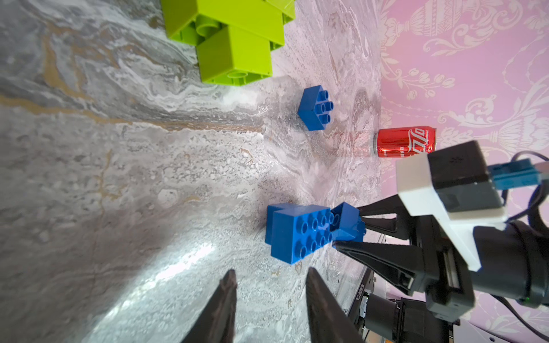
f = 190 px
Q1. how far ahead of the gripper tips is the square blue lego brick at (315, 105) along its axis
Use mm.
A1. Estimated 137 millimetres.

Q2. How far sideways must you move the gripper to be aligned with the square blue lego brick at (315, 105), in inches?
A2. Probably 1.7 inches to the right.

